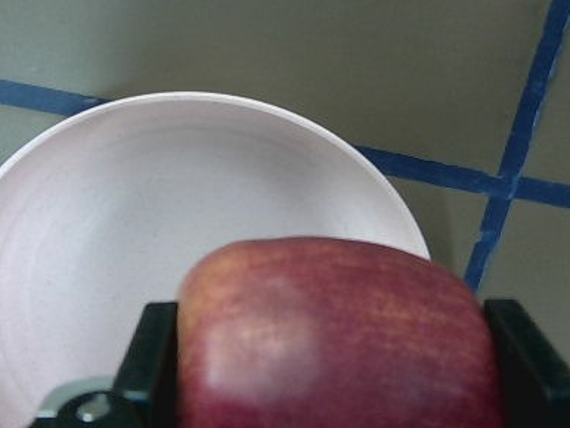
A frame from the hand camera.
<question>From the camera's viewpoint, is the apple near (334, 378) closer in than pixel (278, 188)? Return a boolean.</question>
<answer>True</answer>
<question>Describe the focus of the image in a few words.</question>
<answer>Slightly soft and a little blurry</answer>
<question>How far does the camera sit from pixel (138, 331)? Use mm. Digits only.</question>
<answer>139</answer>
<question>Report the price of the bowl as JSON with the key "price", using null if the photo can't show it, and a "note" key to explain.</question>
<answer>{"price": null, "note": "The price can't be told from the photo."}</answer>
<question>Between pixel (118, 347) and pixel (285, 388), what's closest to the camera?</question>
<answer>pixel (285, 388)</answer>
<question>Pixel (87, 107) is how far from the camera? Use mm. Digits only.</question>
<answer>273</answer>
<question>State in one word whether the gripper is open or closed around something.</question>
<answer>Closed</answer>
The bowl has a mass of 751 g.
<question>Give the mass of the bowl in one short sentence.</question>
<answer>The bowl has a mass of 751 g.</answer>
